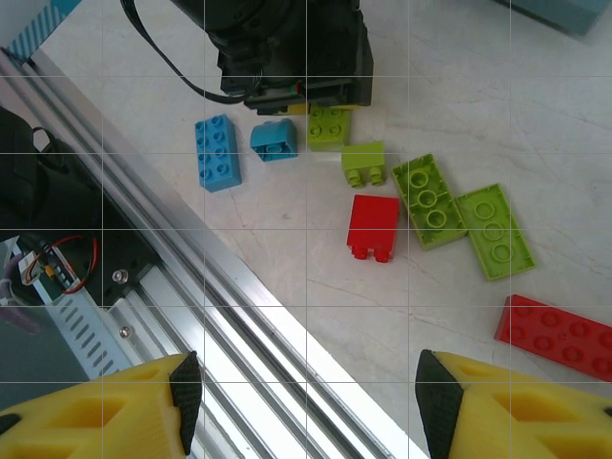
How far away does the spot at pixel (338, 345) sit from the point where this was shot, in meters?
0.280
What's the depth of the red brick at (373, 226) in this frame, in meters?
0.263
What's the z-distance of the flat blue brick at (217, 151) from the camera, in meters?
0.326
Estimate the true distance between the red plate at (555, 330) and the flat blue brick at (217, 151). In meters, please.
0.282
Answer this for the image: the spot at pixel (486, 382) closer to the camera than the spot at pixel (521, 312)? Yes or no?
Yes
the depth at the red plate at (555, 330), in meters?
0.231
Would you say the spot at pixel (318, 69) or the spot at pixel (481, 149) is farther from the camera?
spot at pixel (481, 149)
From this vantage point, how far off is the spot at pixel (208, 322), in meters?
0.314
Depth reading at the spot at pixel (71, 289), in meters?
0.351
